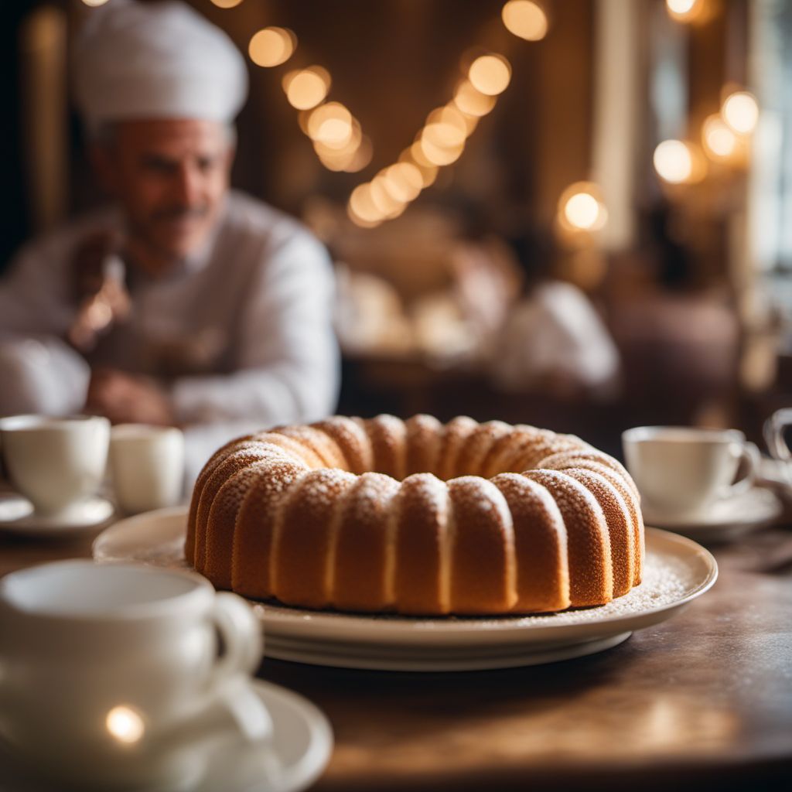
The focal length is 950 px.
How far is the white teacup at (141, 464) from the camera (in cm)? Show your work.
Opposite edges: (134, 424), (134, 515)
True size ≈ 11.7 cm
Apparent size = 515 - 424 = 91 px
Depth = focal length × true size / apparent size = 950 × 11.7 / 91 = 122.1 cm
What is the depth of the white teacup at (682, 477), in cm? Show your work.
Opposite edges: (625, 462), (760, 462)
True size ≈ 16.1 cm
Apparent size = 760 - 625 = 135 px
Depth = focal length × true size / apparent size = 950 × 16.1 / 135 = 113.3 cm
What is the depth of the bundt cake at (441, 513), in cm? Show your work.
Opposite edges: (187, 513), (640, 513)
True size ≈ 34.1 cm
Apparent size = 640 - 187 = 453 px
Depth = focal length × true size / apparent size = 950 × 34.1 / 453 = 71.5 cm
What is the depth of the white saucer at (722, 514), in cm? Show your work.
Opposite edges: (646, 525), (779, 499)
True size ≈ 16.2 cm
Apparent size = √((779 - 646)² + (525 - 499)²) = 136 px
Depth = focal length × true size / apparent size = 950 × 16.2 / 136 = 113.2 cm
